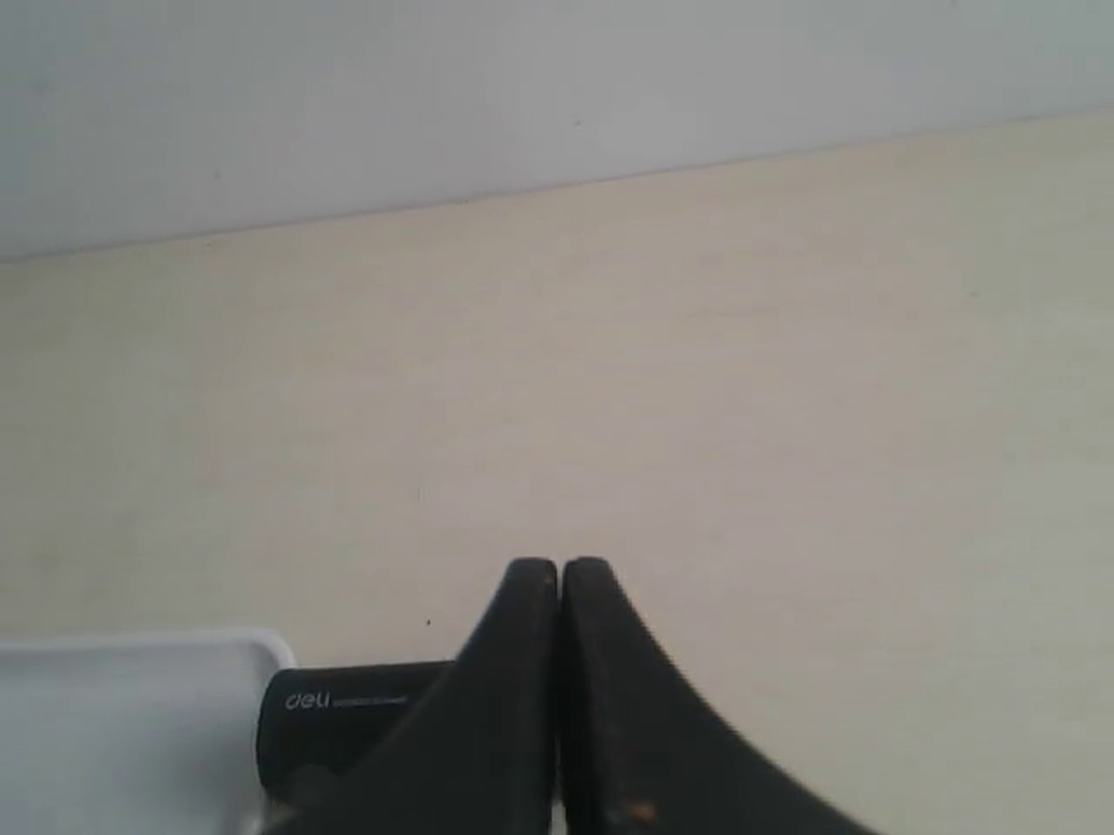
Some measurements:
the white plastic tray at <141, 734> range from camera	13.9 in
